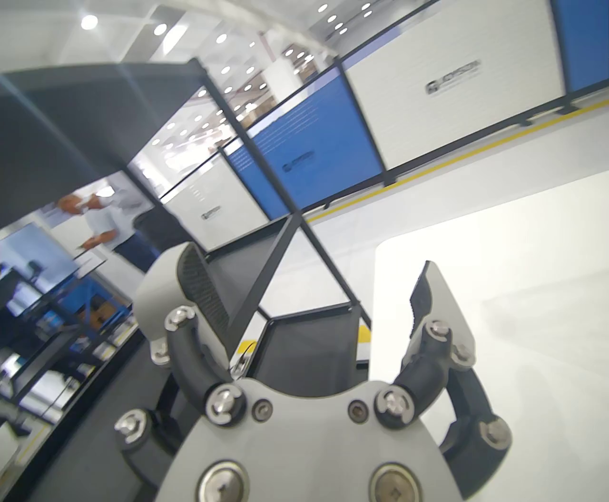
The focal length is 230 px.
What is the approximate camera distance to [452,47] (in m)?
1.53

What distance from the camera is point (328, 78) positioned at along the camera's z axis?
5.985ft

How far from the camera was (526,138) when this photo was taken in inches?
61.31

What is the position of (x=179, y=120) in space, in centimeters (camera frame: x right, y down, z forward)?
(-240.0, -238.6, 403.8)

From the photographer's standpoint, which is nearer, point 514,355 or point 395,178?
point 514,355

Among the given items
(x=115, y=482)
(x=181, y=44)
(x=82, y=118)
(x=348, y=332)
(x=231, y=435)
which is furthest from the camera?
(x=181, y=44)

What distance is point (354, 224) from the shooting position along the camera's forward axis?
6.511ft

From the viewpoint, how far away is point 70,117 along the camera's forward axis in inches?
10.28

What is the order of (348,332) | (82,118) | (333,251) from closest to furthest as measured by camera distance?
1. (82,118)
2. (348,332)
3. (333,251)

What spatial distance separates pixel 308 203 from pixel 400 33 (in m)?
1.61

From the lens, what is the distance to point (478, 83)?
5.318ft

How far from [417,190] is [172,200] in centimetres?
277.4

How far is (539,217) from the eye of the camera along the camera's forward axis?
0.970 ft

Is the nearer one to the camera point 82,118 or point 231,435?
point 231,435

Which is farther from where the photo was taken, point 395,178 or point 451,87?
point 395,178

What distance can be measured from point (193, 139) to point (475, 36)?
437.3 cm

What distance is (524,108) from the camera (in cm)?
162.9

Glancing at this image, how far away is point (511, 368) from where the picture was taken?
0.20m

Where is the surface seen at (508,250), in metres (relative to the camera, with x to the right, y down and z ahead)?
(0.261, -0.001, 0.289)

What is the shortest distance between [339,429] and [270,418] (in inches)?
0.71

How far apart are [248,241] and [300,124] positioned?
73.13 inches

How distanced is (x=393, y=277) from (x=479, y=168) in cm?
178.0

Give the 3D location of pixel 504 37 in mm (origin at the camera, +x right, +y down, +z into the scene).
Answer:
(1380, -1527, 1409)
